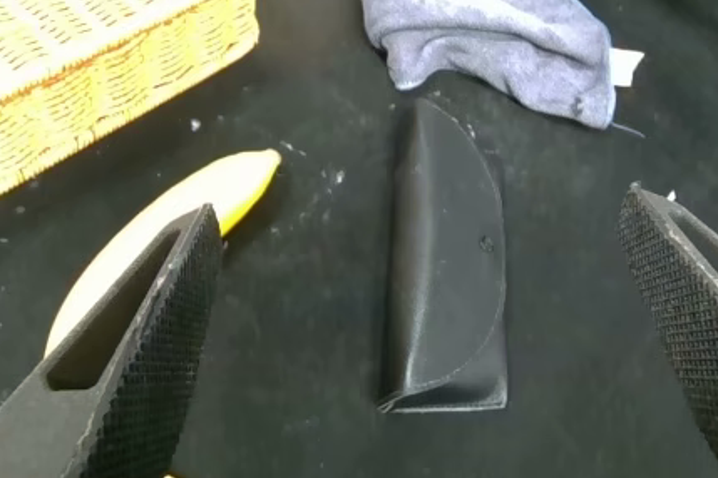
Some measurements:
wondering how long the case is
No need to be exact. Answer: 159 millimetres.
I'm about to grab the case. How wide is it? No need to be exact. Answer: 62 millimetres.
